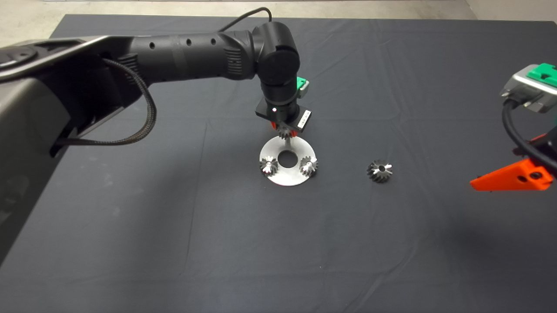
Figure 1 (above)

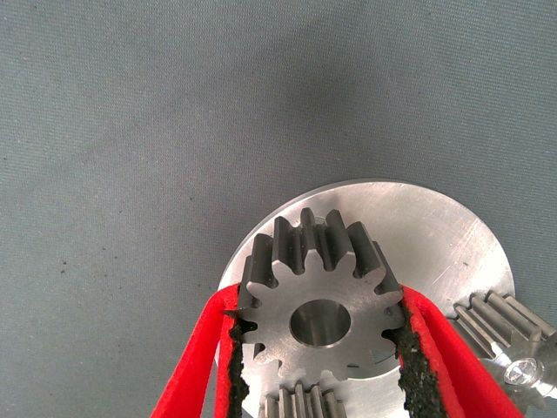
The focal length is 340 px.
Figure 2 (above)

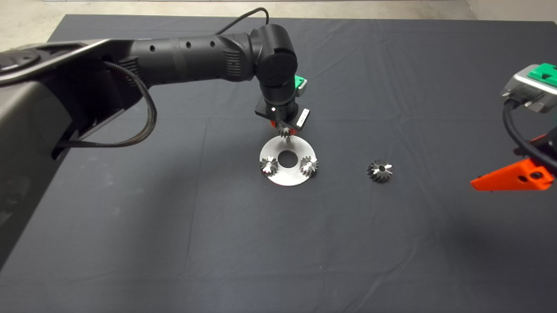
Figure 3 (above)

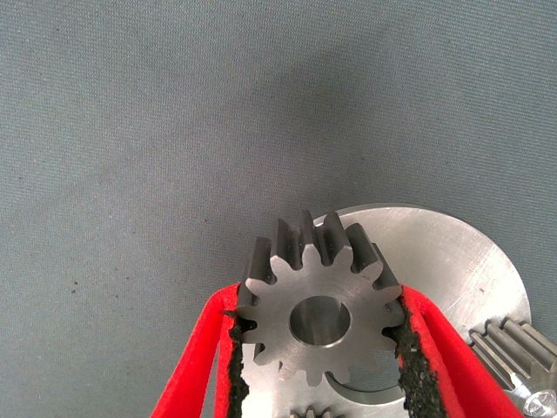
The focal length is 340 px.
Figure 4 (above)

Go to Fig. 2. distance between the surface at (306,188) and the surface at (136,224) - 72 mm.
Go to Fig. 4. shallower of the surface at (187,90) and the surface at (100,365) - The surface at (187,90).
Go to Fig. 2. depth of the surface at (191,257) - 147 mm.
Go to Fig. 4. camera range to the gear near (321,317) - 90 mm.
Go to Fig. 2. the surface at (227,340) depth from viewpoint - 76 mm.
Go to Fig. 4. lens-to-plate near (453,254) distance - 140 mm.
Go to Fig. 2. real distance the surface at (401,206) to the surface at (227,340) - 92 mm.
